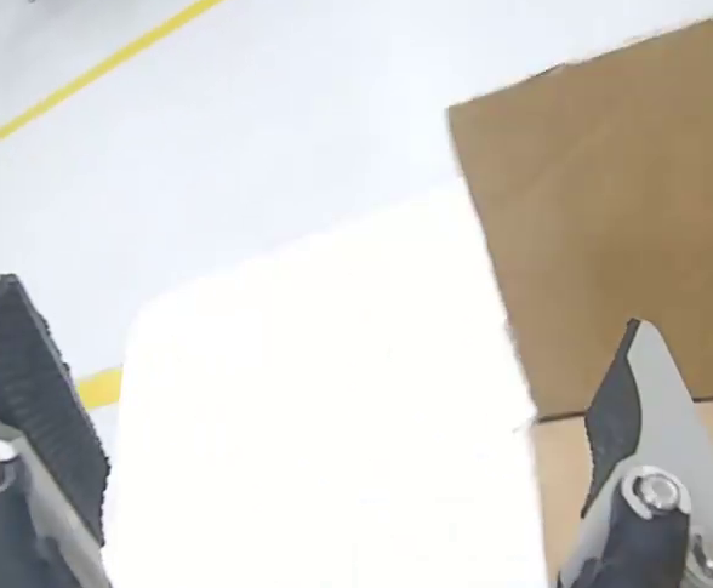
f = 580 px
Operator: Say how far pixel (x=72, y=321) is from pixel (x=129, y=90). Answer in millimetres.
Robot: My estimate is 921 millimetres.
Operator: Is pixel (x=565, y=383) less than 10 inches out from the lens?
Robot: yes
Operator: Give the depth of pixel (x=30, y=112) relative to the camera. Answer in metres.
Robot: Roughly 2.386 metres from the viewpoint.
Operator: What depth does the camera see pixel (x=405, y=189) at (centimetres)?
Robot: Approximately 130.7 centimetres.
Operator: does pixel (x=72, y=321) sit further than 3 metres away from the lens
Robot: no
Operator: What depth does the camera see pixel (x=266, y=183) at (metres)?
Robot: That's 1.522 metres.
